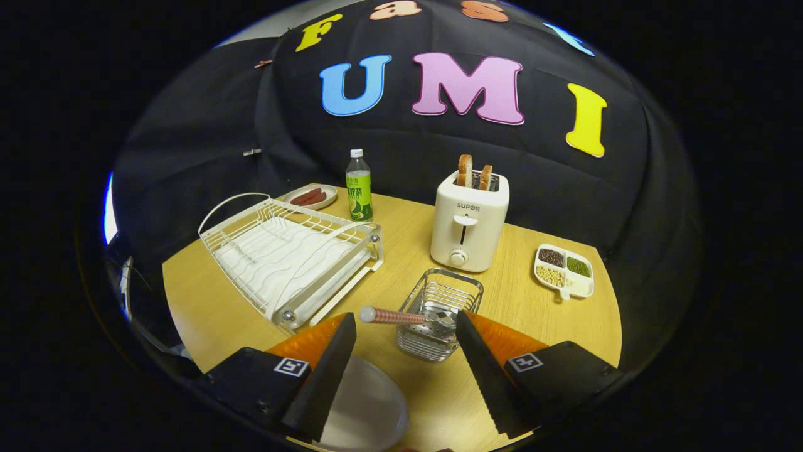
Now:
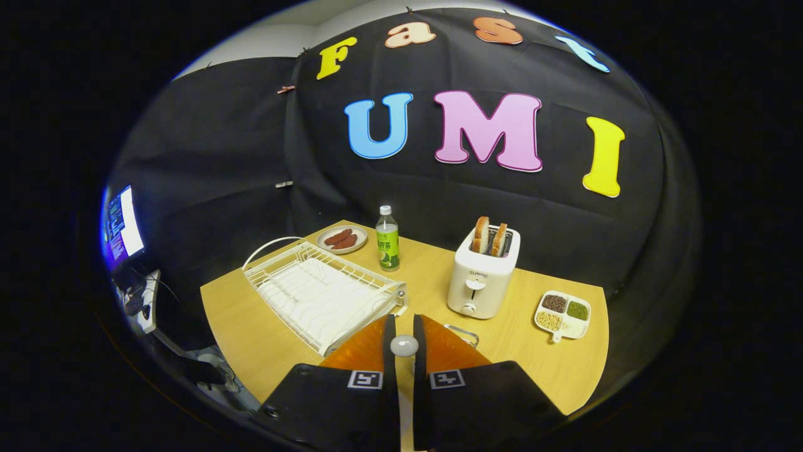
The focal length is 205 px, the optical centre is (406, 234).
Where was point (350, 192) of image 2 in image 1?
[321, 155]
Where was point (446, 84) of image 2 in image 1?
[427, 47]
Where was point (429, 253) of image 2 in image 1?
[406, 206]
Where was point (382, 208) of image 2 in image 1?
[354, 151]
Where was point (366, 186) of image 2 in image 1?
[338, 146]
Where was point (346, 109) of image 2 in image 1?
[321, 73]
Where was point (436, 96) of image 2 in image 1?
[416, 57]
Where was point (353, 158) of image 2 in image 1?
[325, 119]
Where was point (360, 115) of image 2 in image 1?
[335, 76]
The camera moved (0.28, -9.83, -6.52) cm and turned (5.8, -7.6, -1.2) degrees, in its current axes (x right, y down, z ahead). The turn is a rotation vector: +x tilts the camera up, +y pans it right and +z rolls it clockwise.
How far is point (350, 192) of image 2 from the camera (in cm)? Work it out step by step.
In image 1: (321, 155)
Lens distortion: too large to triangulate
Depth ~ 92.1 cm
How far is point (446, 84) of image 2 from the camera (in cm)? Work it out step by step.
In image 1: (427, 47)
Lens distortion: too large to triangulate
Depth ~ 49.9 cm
